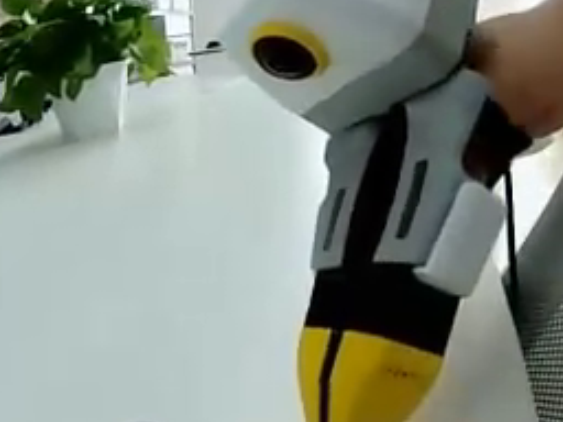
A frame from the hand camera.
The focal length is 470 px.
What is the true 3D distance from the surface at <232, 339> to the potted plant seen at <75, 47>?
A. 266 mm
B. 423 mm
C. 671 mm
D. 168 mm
C
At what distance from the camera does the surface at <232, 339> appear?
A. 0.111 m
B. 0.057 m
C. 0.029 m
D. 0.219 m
D
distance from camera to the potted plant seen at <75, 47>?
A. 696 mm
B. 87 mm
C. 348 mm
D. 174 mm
A
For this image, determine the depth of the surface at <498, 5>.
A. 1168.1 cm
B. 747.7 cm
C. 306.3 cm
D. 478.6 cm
D
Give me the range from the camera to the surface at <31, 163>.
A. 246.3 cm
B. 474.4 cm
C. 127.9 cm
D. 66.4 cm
D
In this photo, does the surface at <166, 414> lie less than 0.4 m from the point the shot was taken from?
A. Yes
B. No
A
